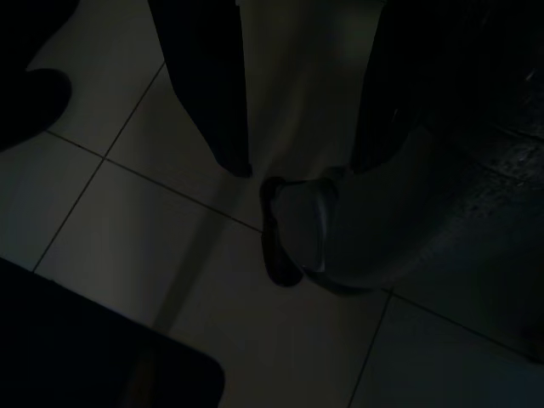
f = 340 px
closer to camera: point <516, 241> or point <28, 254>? Point <516, 241>.
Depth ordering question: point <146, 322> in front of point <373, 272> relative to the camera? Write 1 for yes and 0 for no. 0
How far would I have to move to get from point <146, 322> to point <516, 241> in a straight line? Around 551 millimetres.
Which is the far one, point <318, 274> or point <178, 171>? Point <178, 171>.
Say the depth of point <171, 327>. Around 562 millimetres.
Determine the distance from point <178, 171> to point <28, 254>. Around 300 millimetres.
